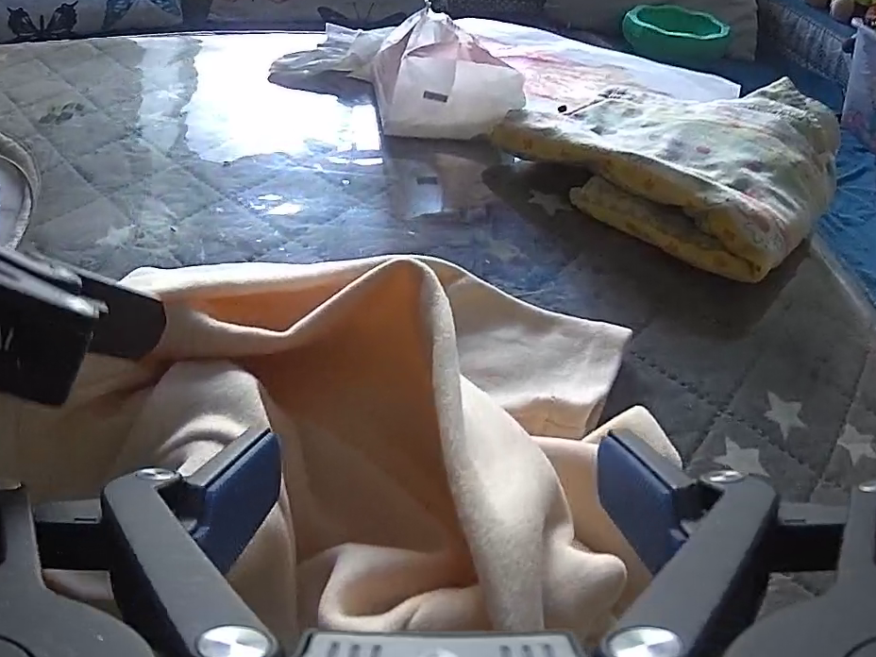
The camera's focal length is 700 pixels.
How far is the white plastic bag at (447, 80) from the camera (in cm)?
43.3
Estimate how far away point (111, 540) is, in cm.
7.5
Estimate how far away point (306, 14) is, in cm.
166.1
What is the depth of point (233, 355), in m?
0.20
